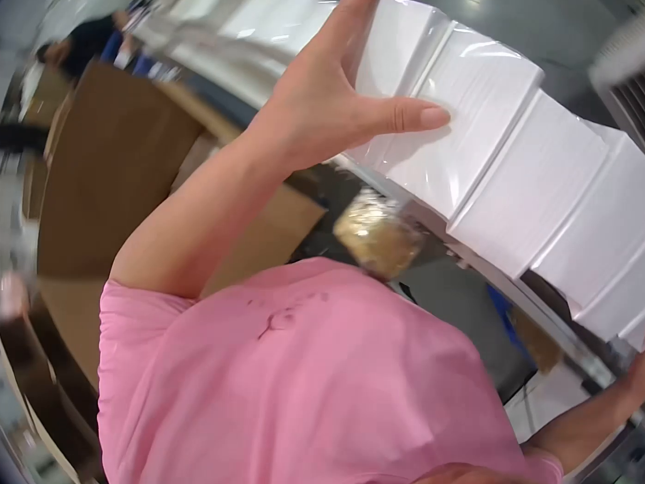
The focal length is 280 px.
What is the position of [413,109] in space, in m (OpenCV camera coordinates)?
(0.051, -0.077, 0.144)

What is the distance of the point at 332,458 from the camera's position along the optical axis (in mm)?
126

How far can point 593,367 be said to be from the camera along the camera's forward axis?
1.172 ft

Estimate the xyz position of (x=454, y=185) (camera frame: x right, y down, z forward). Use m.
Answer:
(0.081, -0.035, 0.159)

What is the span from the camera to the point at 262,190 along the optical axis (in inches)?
6.54

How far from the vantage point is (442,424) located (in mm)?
168

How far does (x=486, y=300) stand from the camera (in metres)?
1.04

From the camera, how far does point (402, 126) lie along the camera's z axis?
150 mm

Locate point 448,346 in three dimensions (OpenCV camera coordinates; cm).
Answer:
(11.9, 10.2, 24.0)

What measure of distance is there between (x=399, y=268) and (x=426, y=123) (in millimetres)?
335

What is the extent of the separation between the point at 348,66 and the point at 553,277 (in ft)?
0.69

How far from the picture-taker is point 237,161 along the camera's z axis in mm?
160

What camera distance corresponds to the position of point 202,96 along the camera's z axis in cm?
49.4

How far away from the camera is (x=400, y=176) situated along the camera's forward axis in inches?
7.05
